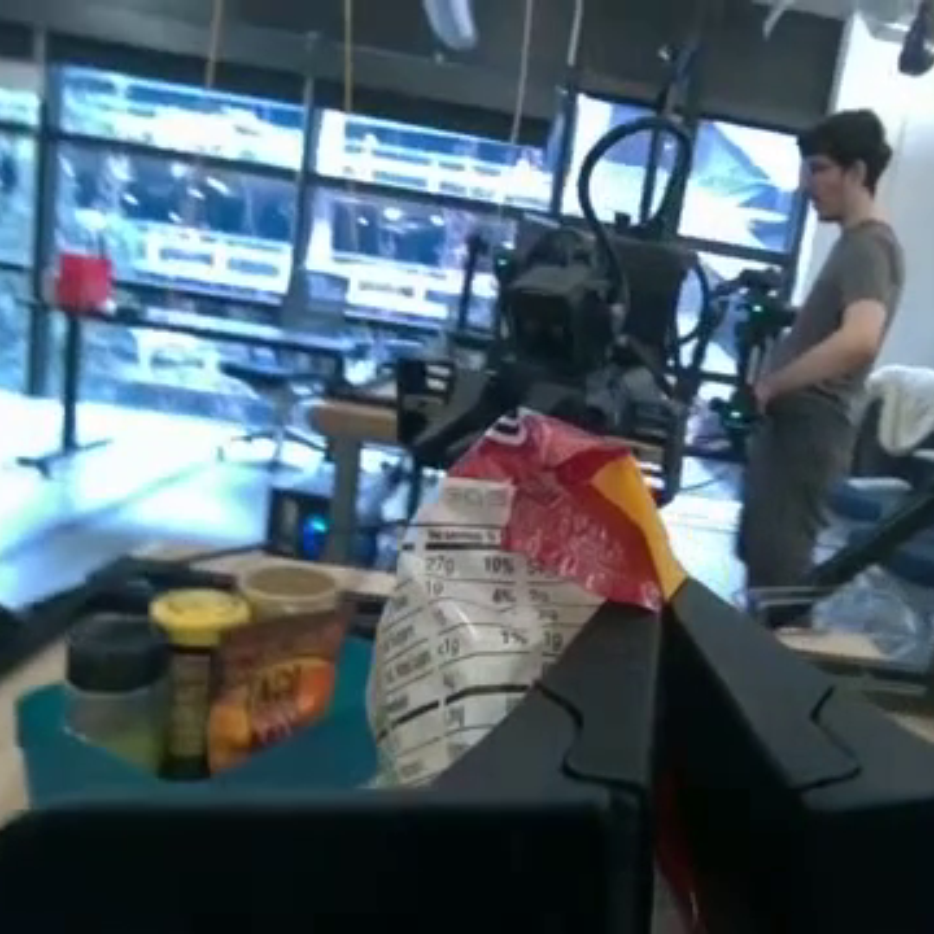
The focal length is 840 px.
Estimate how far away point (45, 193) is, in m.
4.365
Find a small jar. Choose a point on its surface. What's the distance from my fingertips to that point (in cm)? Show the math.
Where the fingertips would meet: at (667, 622), depth ≈ 11.0 cm
Small jar: at (120, 647), depth ≈ 39.9 cm
Ahead = object depth - fingertip depth = 39.9 - 11.0 = 28.9 cm
Right of the fingertips ≈ -23.4 cm
Down from the fingertips ≈ 6.3 cm
Straight-line distance = √(ahead² + right² + down²) = √(28.9² + (-23.4)² + 6.3²) = 37.7 cm
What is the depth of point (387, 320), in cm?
455.5
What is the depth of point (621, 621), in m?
0.090
